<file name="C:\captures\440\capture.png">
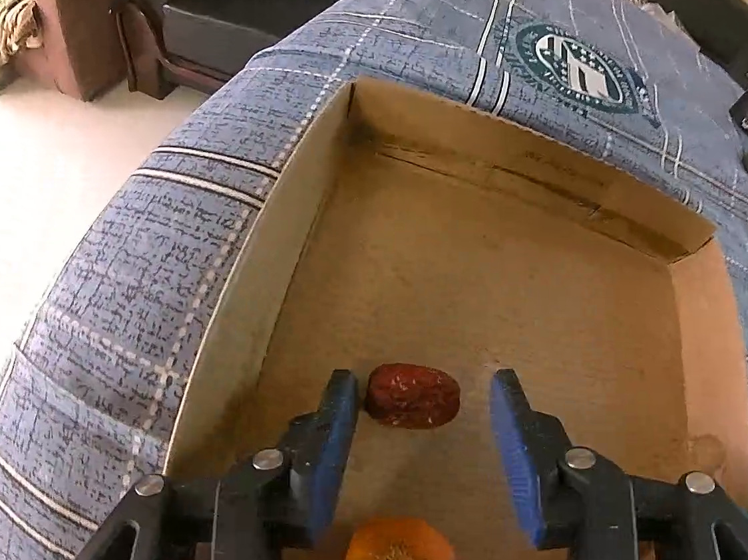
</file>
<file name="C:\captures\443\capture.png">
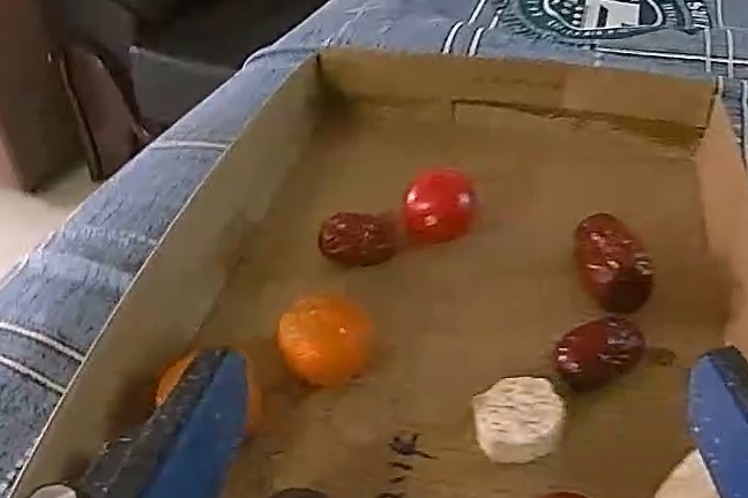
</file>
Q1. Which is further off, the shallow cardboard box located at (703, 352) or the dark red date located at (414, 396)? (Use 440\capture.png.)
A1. I think the shallow cardboard box.

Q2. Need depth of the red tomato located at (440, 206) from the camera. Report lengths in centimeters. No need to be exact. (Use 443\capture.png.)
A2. Its depth is about 27 cm.

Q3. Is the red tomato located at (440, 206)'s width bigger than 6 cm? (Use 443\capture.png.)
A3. No.

